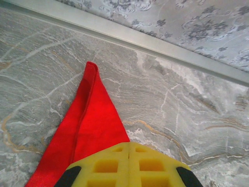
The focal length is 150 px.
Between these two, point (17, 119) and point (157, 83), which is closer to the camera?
point (17, 119)

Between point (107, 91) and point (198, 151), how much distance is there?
15.8 cm

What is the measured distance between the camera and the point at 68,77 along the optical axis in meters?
0.158

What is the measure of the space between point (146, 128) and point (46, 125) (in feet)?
0.365

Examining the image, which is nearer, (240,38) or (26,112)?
(26,112)

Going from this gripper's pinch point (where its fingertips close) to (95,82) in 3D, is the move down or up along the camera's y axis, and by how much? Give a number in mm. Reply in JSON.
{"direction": "up", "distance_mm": 47}

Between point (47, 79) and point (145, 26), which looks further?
point (145, 26)

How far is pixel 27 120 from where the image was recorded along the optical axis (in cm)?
14.1

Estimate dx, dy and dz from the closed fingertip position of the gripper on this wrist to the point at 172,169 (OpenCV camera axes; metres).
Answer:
(0.017, -0.005, -0.033)

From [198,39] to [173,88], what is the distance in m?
0.080

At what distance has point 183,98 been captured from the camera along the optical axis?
0.216 meters

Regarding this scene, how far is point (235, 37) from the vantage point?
0.202m

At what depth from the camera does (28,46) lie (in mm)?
147

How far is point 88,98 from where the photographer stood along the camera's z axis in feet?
0.527

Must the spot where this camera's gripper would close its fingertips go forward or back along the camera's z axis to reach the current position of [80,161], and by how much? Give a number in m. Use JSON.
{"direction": "back", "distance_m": 0.026}

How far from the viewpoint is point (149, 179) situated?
57mm

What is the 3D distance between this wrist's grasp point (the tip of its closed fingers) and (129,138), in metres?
0.087

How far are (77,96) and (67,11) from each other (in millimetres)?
97

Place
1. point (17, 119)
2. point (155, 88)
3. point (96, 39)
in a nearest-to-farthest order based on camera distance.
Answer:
point (17, 119)
point (96, 39)
point (155, 88)

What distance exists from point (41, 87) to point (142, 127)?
119 millimetres

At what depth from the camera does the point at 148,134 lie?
0.189 m

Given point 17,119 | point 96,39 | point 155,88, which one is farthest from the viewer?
point 155,88

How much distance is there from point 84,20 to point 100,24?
0.020 m

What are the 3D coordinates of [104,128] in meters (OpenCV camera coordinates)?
(-0.024, 0.037, 0.165)

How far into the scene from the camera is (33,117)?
143 millimetres

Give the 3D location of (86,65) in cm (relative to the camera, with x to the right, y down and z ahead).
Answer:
(-4.3, -3.0, 16.6)

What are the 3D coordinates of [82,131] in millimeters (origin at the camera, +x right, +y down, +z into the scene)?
(-44, 39, 155)
